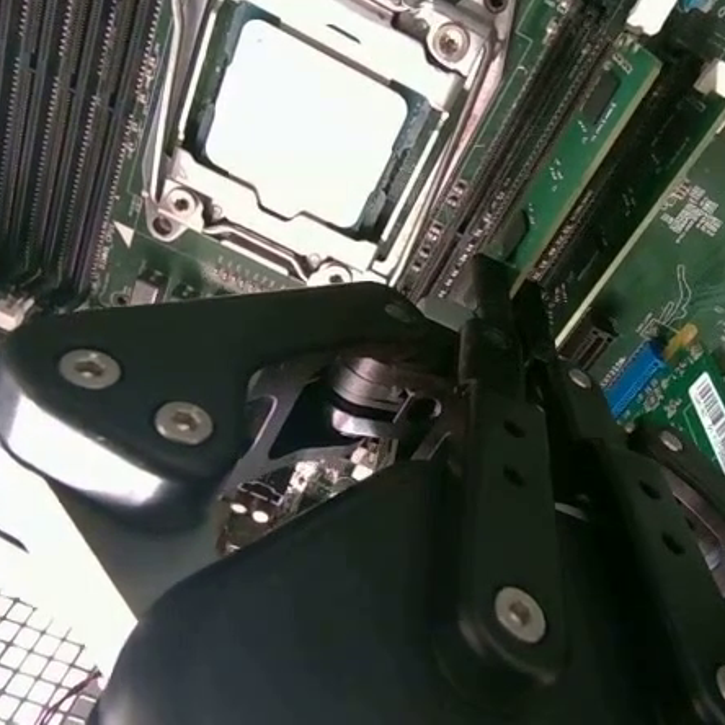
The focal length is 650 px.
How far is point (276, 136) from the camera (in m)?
0.162
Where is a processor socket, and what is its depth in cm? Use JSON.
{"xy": [332, 100], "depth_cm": 15.6}
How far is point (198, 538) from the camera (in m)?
0.075
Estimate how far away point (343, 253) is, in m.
0.178
